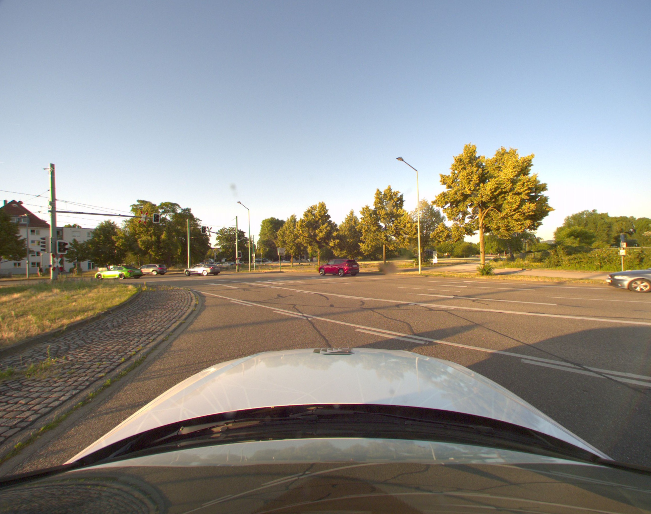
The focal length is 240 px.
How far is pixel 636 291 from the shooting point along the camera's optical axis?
10.5 metres

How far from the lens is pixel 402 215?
2568 centimetres

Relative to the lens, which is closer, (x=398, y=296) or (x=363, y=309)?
(x=363, y=309)

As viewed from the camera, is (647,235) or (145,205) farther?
(647,235)

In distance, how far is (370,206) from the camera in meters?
25.2

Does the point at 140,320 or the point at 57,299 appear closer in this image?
the point at 140,320

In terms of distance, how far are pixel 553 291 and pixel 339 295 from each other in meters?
9.75

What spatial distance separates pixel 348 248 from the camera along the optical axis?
3895cm

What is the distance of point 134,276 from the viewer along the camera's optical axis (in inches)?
1002

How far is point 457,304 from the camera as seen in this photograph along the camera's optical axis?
804 cm

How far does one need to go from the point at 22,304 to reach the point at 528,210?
81.6ft

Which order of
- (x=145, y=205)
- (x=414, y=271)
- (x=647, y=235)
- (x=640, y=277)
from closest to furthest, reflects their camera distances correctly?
(x=640, y=277), (x=414, y=271), (x=145, y=205), (x=647, y=235)

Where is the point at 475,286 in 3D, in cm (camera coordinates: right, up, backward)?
(774, -163, -1295)

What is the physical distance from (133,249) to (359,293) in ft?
145

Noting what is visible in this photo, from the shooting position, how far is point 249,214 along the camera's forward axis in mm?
37649

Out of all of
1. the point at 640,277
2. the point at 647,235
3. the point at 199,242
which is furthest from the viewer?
the point at 647,235

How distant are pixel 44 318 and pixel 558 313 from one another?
12976 millimetres

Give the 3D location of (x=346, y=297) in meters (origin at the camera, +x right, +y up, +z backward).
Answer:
(0.69, -1.66, -9.89)

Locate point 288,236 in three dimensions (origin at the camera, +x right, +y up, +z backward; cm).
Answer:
(-809, 362, -4721)

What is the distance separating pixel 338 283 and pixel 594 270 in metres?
20.0

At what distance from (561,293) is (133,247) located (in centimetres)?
5196

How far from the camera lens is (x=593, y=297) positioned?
30.1 feet

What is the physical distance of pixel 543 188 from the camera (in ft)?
58.8
